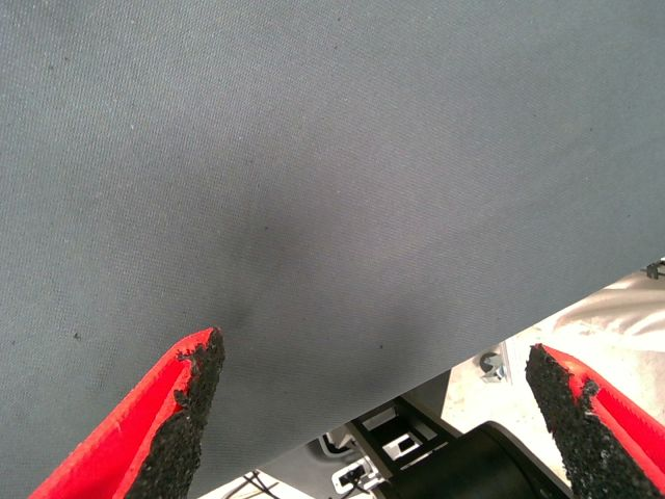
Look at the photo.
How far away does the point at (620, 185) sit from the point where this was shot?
20.0 centimetres
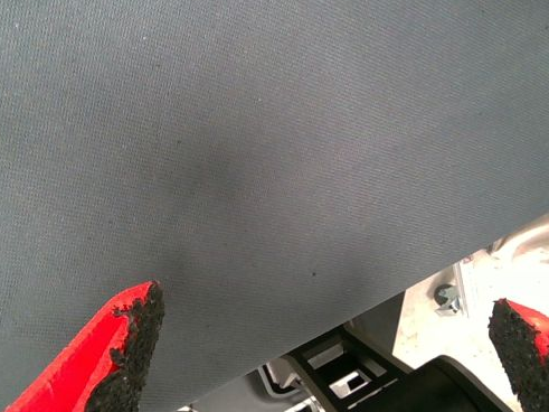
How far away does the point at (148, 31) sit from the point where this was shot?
12.7 centimetres
